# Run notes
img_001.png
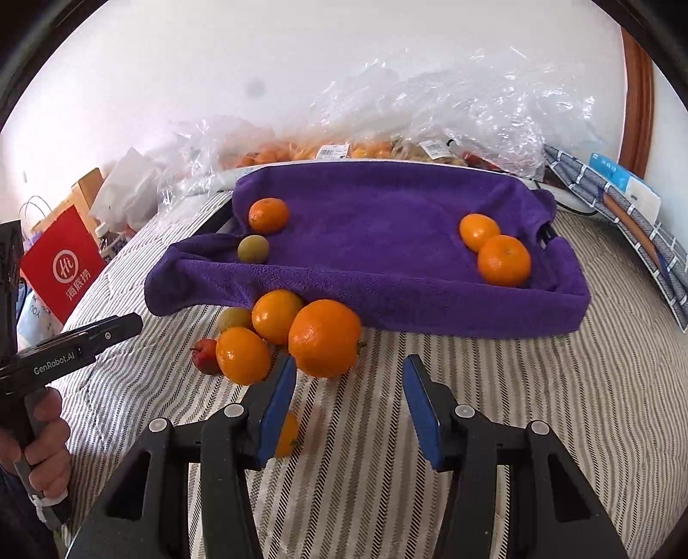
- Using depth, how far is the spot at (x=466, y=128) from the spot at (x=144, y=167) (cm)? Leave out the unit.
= 62.3
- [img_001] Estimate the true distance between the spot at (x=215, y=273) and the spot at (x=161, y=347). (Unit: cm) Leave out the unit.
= 7.8
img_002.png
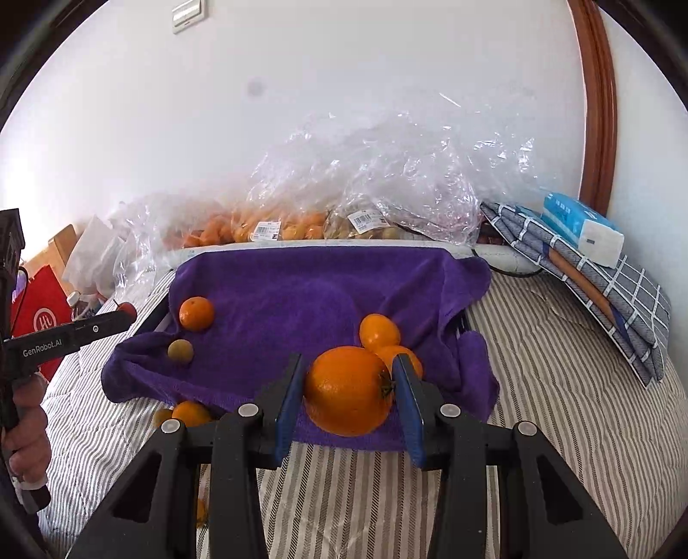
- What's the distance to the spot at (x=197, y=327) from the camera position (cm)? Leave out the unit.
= 24.7
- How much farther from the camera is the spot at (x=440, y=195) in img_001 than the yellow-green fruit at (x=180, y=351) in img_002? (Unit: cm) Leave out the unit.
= 6.0
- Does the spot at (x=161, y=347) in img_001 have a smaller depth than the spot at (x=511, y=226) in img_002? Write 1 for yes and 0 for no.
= 1
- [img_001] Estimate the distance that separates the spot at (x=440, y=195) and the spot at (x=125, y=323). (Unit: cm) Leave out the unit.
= 32.9
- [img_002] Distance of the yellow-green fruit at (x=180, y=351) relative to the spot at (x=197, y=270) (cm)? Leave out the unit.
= 13.9
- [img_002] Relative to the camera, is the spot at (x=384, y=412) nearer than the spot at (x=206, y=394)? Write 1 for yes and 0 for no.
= 1
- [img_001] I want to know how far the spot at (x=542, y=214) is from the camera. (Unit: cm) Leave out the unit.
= 19.0
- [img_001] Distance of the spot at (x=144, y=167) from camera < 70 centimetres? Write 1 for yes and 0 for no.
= 1
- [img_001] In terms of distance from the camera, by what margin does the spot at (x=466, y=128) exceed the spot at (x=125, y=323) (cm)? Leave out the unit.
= 14.7
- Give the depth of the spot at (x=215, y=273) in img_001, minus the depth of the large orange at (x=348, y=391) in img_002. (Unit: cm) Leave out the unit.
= 7.7
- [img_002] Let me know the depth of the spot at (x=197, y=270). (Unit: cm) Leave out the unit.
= 31.1
